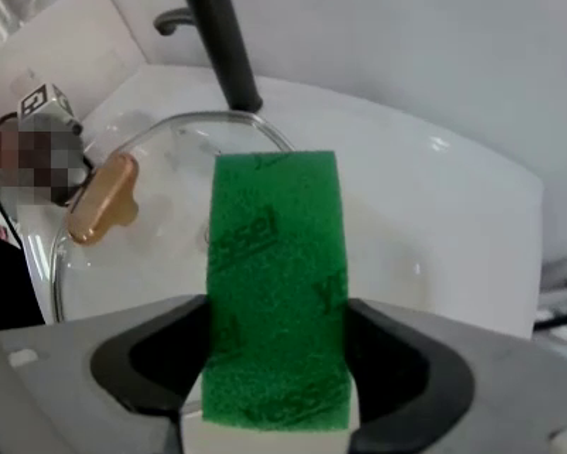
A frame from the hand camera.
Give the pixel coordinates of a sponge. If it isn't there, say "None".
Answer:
column 273, row 282
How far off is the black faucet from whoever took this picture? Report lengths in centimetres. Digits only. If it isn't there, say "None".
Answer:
13.4
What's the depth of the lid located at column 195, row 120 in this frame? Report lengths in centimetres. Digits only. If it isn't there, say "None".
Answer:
23.8
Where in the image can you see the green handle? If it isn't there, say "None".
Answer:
None
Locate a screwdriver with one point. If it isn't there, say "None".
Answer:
None
